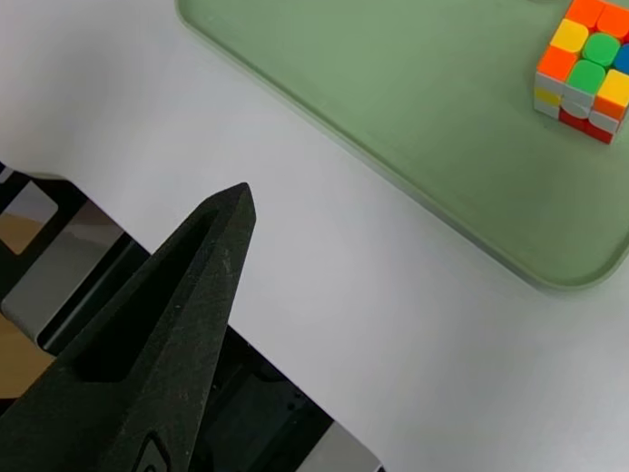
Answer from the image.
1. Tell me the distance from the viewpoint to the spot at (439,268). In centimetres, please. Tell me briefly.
Close to 36.8 cm.
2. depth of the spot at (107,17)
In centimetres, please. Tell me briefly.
Around 50.1 cm.
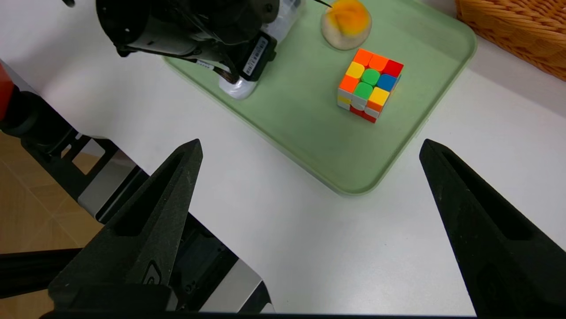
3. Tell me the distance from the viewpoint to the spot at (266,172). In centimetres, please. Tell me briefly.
Close to 38.2 cm.
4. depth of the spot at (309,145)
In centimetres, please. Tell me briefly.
Around 37.7 cm.
